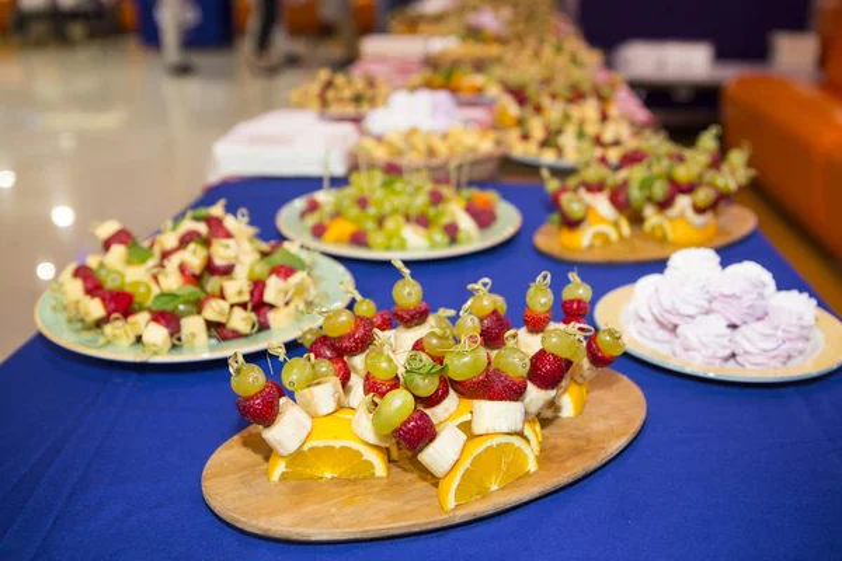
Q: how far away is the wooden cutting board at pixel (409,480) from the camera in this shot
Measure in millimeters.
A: Roughly 945 millimeters.
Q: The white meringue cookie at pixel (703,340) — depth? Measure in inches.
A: 43.5 inches from the camera.
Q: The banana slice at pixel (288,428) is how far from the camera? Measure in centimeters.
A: That's 92.9 centimeters.
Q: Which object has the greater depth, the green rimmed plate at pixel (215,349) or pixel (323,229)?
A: Pixel (323,229) sits farther back.
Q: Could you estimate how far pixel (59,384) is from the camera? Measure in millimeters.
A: Depth: 1132 millimeters.
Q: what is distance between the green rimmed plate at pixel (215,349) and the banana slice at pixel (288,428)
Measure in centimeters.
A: About 22.7 centimeters, straight-line.
